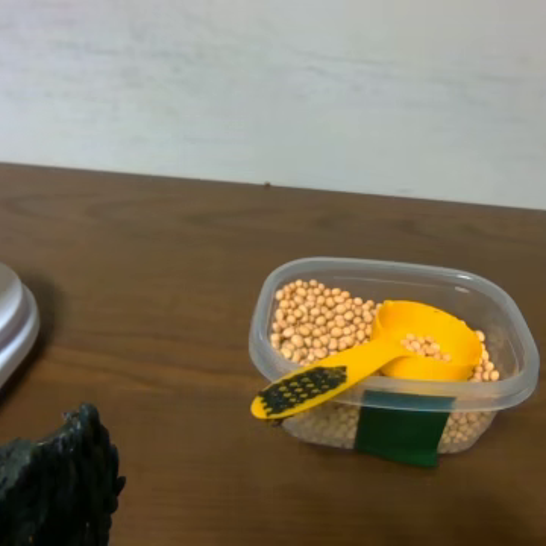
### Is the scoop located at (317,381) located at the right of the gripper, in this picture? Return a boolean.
false

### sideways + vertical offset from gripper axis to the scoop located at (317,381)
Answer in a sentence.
To line the gripper up with the scoop located at (317,381) in its own frame, it should move 11 millimeters left and 68 millimeters down.

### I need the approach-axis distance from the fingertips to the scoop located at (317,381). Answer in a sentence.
The forward distance from the fingertips along the approach axis to the scoop located at (317,381) is 111 millimeters.

